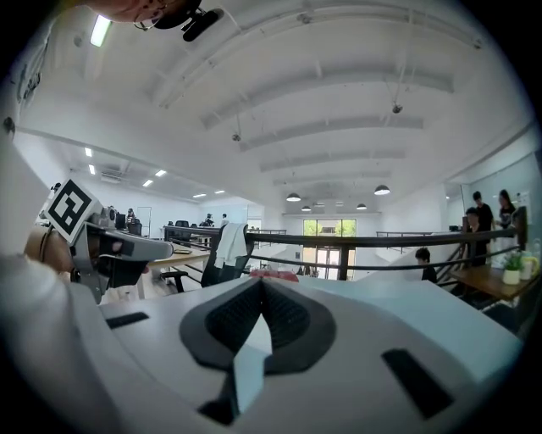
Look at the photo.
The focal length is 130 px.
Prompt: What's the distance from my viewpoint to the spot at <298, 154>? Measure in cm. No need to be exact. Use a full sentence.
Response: The spot at <298, 154> lies at roughly 435 centimetres from the camera.

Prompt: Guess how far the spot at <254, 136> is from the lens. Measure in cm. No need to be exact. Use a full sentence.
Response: The estimated depth of the spot at <254, 136> from the camera is 351 centimetres.

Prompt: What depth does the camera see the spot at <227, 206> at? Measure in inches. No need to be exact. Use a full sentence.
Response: Relative to the camera, the spot at <227, 206> sits at a depth of 231 inches.

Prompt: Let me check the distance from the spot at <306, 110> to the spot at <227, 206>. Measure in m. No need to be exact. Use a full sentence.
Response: Measured point to point, the spot at <306, 110> and the spot at <227, 206> are 4.86 metres apart.

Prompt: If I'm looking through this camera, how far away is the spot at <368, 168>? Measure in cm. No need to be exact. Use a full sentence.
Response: The distance between the lens and the spot at <368, 168> is 421 centimetres.

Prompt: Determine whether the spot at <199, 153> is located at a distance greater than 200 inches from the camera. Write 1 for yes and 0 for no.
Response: 0

